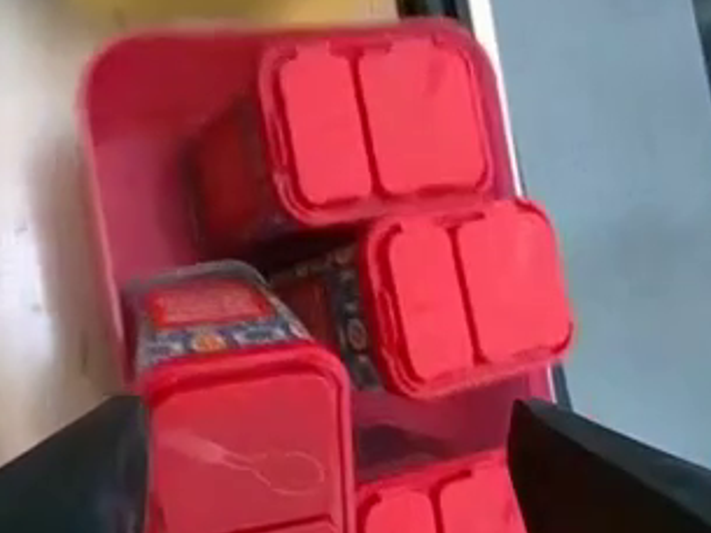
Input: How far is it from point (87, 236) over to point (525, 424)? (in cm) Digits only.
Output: 16.4
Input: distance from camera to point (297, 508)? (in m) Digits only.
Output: 0.146
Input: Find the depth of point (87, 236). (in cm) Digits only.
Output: 22.6
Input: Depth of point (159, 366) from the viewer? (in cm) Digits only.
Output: 13.9
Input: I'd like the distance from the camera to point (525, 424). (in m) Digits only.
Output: 0.104
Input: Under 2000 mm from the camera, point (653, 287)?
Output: yep
